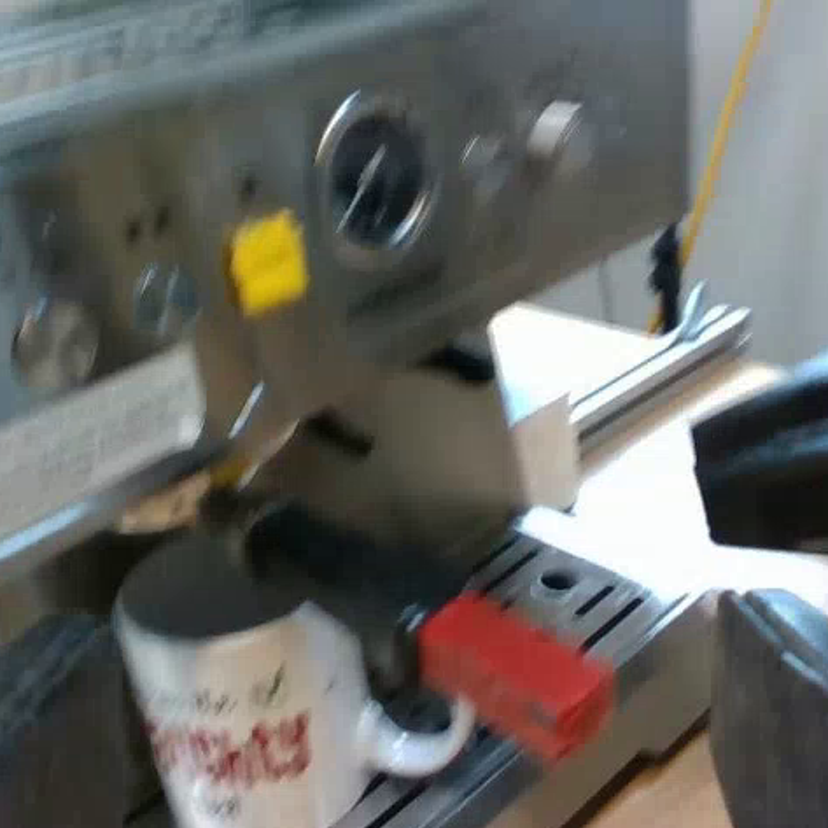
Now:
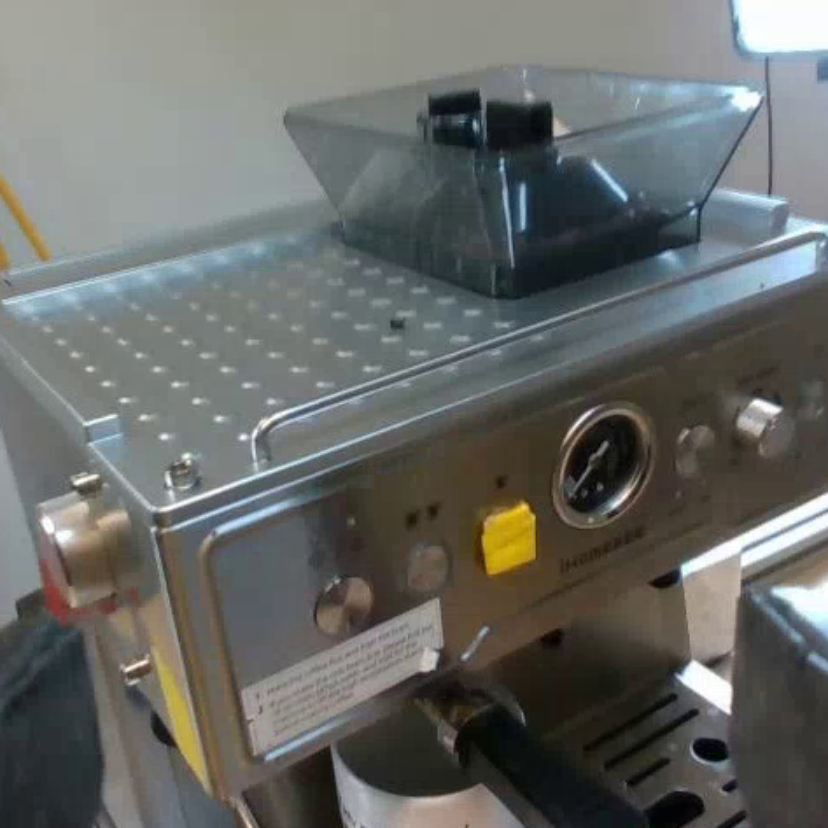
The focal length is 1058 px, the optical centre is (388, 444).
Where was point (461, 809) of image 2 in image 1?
[274, 643]
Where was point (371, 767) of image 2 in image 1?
[163, 617]
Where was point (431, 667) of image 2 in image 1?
[194, 442]
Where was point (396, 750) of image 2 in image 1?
[192, 595]
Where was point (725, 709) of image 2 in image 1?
[569, 541]
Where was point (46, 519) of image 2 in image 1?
out of view
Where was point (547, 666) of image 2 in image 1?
[372, 513]
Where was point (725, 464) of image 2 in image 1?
[522, 191]
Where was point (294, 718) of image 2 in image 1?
[13, 504]
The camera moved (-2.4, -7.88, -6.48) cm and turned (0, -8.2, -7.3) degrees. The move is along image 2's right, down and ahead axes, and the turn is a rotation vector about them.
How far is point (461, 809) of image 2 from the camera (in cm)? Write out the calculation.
Match in image 1: (274, 643)
Lens distortion: small
Without the rotation = (274, 643) rotated by (0, 8.2, 7.3) degrees = (401, 635)
Disparity in y = 635 - 809 = -174 px
Pixels from centre = 635 - 444 = 191 px
Depth = (focal length * move down - pixels from centre * move ahead) / disparity = (1058 * (-7.88) - 191 * (-6.48)) / (-174) = (-8337.04 - (-1237.68)) / (-174) = -7099.36 / (-174) = 40.8 cm
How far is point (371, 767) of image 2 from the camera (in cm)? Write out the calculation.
Match in image 1: (163, 617)
Lens distortion: small
Without the rotation = (163, 617) rotated by (0, 8.2, 7.3) degrees = (298, 594)
Disparity in y = 594 - 767 = -173 px
Pixels from centre = 594 - 444 = 150 px
Depth = (focal length * move down - pixels from centre * move ahead) / disparity = (1058 * (-7.88) - 150 * (-6.48)) / (-173) = (-8337.04 - (-972)) / (-173) = -7365.04 / (-173) = 42.6 cm
